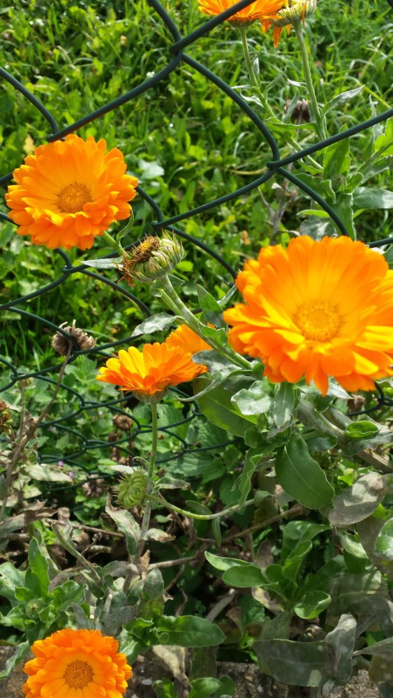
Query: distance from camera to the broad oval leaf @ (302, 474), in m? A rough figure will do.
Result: 0.59 meters.
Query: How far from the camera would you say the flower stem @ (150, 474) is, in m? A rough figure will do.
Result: 0.61 meters.
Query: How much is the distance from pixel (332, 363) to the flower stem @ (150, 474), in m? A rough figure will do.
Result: 0.19 meters.
